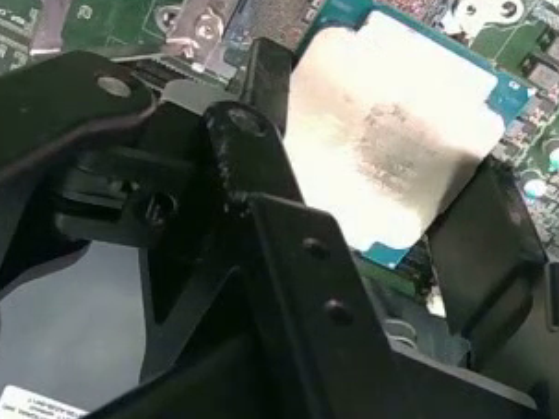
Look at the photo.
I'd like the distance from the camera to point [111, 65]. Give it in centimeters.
10.9 centimetres or so.
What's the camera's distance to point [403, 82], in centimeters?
13.6 centimetres or so.
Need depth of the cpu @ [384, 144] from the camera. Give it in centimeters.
14.4 centimetres.
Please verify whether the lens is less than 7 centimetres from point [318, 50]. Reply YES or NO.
NO
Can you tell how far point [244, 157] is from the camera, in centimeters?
I'd estimate 10.2 centimetres.
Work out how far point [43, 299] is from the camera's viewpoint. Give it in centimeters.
Somewhere near 21.7 centimetres.
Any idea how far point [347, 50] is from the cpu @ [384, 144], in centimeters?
Estimated: 2.1 centimetres.
